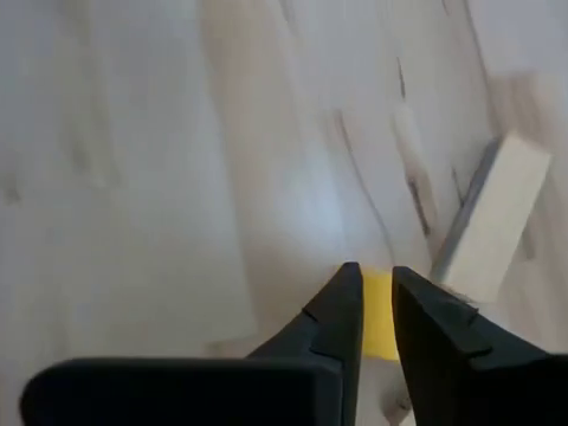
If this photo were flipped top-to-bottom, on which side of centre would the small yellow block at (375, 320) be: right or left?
right
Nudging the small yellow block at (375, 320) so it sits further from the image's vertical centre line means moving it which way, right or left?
right
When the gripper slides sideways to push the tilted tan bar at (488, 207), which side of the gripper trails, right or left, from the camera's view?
left
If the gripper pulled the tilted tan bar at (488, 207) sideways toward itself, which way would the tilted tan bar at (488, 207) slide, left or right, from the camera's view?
left
